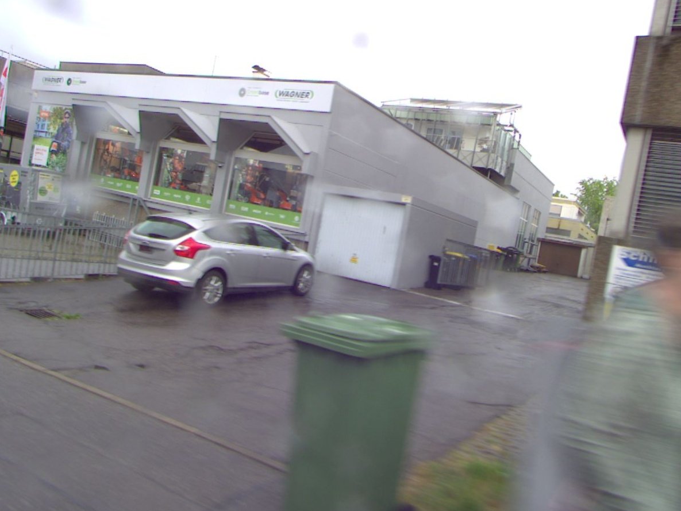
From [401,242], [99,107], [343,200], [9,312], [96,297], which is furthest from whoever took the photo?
[99,107]

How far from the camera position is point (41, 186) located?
786 inches

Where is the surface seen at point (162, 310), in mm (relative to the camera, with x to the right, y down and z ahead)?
(-2815, 832, 9075)

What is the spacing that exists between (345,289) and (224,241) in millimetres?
4755

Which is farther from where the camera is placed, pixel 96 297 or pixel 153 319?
pixel 96 297

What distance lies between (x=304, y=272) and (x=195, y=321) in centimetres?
341

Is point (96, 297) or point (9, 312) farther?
point (96, 297)

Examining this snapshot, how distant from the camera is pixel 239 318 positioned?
8.97 m

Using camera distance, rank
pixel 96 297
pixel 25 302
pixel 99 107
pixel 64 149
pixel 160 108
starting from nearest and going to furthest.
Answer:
1. pixel 25 302
2. pixel 96 297
3. pixel 160 108
4. pixel 99 107
5. pixel 64 149

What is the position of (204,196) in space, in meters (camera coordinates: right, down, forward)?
(-4.88, -2.05, 20.48)

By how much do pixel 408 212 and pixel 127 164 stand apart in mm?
14449

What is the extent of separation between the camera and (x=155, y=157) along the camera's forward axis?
66.4 feet

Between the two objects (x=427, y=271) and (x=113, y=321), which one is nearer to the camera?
(x=113, y=321)

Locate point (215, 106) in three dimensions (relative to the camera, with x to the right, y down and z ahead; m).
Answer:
(-4.08, -4.69, 18.53)

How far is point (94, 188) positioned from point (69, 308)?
13.9 metres

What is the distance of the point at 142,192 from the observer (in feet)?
66.4

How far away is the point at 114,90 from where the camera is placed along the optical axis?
833 inches

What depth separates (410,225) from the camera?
588 inches

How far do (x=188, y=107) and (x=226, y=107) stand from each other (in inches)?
67.0

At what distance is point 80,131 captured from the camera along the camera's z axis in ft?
70.9

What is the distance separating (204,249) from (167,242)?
0.59 meters

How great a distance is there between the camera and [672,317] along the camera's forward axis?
1424mm

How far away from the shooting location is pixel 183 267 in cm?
892
